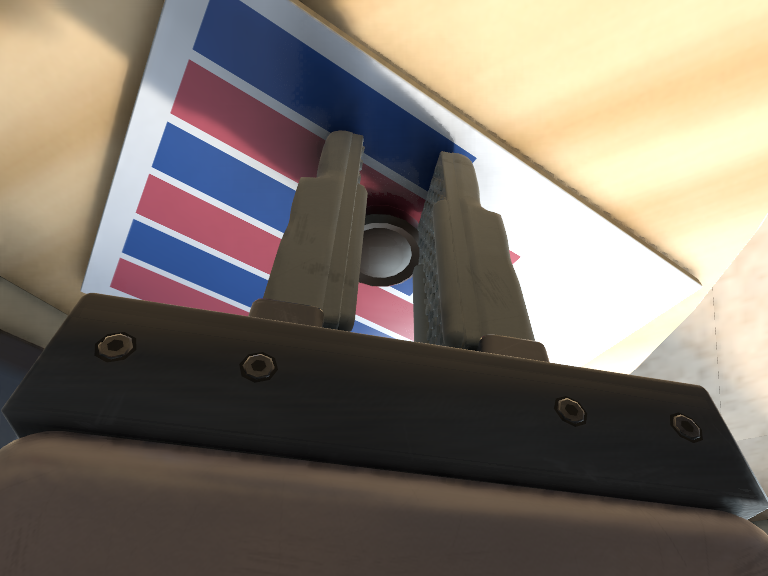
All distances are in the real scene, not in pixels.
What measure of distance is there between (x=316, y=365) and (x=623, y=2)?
0.408 feet

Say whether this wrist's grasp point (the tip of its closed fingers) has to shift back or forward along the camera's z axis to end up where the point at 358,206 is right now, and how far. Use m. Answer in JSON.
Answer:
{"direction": "back", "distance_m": 0.038}

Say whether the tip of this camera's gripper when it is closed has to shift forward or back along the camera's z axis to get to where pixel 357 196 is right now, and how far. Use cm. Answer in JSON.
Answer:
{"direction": "back", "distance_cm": 3.5}

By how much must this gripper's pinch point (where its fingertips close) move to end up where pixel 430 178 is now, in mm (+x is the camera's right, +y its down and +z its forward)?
(12, -2, 3)

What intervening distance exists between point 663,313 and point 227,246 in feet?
0.579

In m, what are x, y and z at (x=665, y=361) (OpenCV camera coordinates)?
(0.503, 0.131, 0.853)

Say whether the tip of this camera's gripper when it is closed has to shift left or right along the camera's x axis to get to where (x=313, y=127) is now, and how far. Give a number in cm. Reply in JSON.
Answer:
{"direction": "left", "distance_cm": 2.4}

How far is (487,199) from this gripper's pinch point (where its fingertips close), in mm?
33

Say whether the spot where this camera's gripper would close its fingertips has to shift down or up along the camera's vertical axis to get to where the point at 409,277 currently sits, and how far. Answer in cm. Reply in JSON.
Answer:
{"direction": "down", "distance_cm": 2.9}

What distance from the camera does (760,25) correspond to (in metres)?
0.125

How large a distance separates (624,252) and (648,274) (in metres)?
0.016

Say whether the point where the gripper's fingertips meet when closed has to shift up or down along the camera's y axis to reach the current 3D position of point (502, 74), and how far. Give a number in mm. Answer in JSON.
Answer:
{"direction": "up", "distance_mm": 28}

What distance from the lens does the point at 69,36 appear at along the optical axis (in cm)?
13.2

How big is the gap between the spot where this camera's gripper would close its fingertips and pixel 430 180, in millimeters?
13

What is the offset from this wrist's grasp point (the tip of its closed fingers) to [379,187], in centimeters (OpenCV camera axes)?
(-0.4, 0.0, 0.6)

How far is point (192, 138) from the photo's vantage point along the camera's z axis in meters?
0.146

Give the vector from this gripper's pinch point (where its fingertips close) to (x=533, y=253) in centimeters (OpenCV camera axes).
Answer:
(5.1, 2.1, 2.2)

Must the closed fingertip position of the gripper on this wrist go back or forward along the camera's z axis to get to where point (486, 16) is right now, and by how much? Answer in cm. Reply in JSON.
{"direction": "back", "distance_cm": 2.4}

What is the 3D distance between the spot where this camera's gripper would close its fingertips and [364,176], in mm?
10

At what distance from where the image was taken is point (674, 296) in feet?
0.605
